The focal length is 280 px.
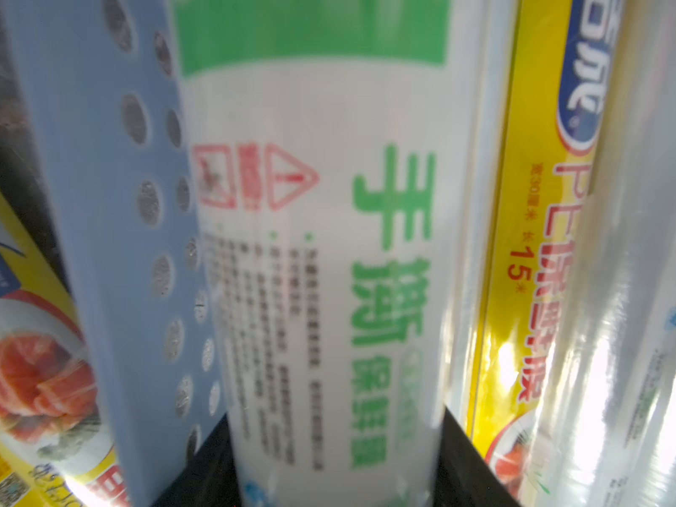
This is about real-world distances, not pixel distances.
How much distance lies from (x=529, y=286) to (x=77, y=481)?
18.4 centimetres

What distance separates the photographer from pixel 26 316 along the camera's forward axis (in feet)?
0.310

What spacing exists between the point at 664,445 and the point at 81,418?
255mm

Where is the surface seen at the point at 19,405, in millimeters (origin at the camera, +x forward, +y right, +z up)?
(97, -110, -49)

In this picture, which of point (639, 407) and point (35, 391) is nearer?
point (35, 391)

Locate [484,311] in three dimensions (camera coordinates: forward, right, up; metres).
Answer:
(0.118, 0.060, -0.022)

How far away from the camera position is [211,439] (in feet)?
0.237

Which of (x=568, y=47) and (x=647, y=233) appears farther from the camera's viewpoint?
(x=647, y=233)

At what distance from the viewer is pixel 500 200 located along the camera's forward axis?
0.103 m

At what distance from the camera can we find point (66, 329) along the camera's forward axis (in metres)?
0.101

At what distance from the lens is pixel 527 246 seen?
0.336 ft

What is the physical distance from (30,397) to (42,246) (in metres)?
0.056

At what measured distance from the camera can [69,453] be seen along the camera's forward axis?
0.105 m

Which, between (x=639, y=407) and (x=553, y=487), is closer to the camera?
(x=639, y=407)

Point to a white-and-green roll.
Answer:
(320,263)

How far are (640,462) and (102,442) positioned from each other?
232 millimetres

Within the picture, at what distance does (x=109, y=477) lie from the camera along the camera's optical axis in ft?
0.370

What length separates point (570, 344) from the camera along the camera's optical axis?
130 millimetres
